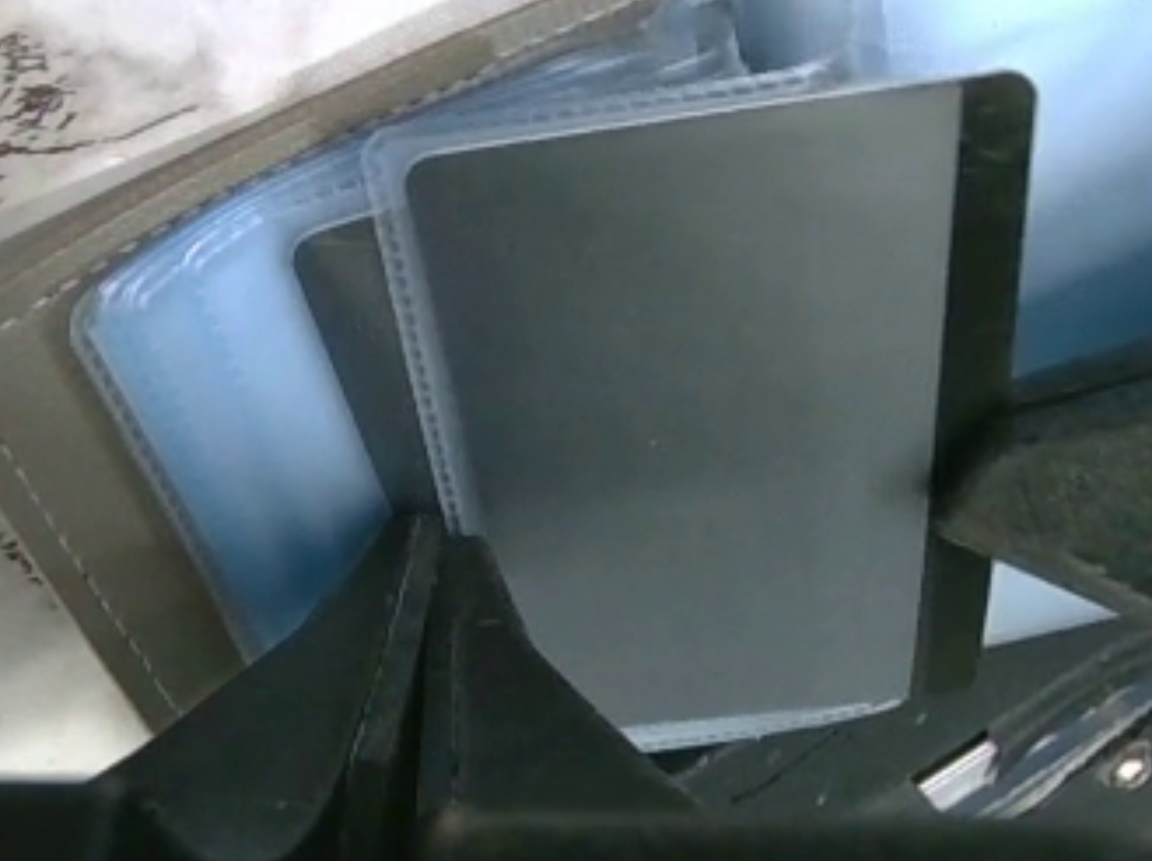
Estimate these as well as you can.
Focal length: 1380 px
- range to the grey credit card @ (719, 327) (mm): 131
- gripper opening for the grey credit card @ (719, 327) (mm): 57
